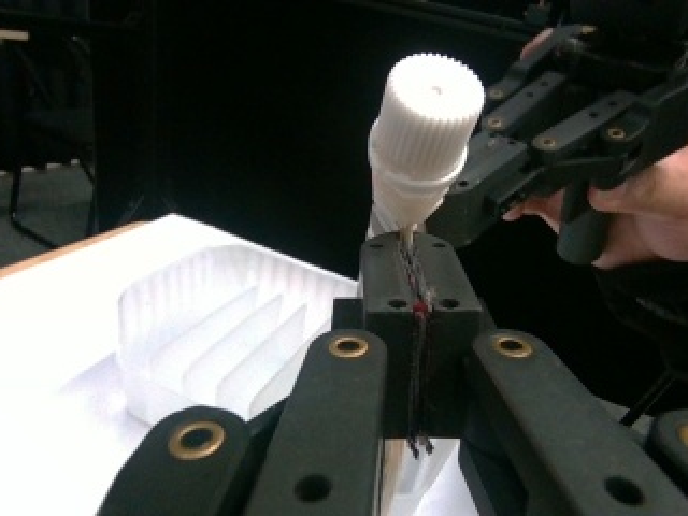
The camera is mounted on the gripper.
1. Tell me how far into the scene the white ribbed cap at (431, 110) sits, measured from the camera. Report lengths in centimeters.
7.7 cm or so.
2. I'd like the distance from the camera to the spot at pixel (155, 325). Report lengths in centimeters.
Around 34.7 cm.
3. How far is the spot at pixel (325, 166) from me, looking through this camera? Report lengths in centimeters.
Around 102.3 cm.
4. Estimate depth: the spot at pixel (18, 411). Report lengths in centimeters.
Maybe 32.2 cm.
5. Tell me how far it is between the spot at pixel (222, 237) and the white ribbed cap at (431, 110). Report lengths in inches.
My estimate is 21.7 in.
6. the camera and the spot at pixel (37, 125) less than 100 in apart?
yep
